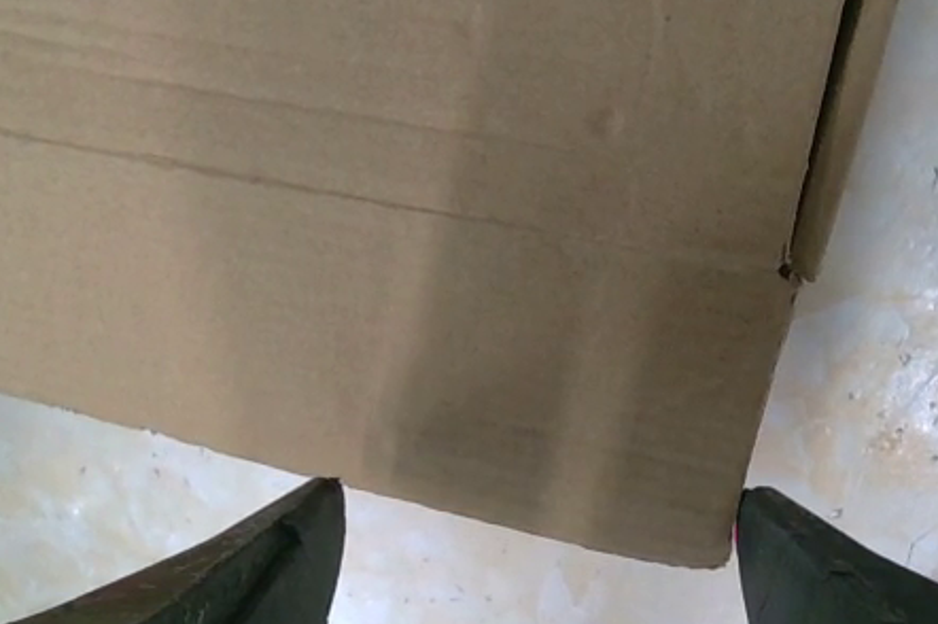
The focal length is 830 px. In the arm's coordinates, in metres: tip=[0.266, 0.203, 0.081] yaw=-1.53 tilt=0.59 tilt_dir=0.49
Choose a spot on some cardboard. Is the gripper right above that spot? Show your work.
Cardboard: at (393, 185)
Where the gripper would land: (530, 508)
Gap right in the picture ~ -0.025 m
Gap up in the picture ~ 0.055 m
Picture right, in the arm's axes = (cos(yaw), sin(yaw)) = (cos(-1.53), sin(-1.53)) = (0.041, -0.999)
Picture up, in the arm's axes = (-sin(yaw), cos(yaw)) = (0.999, 0.041)
Move = gap right * picture right + gap up * picture up = -0.025 * (0.041, -0.999) + 0.055 * (0.999, 0.041) = (0.054, 0.027) m
Target = tip + move = (0.266, 0.203) + (0.054, 0.027) = (0.320, 0.230) m
Distance to move = sqrt(0.054**2 + 0.027**2) = 0.060 m
Lined up (within 0.02 m)? 0.060 >= 0.02, so no
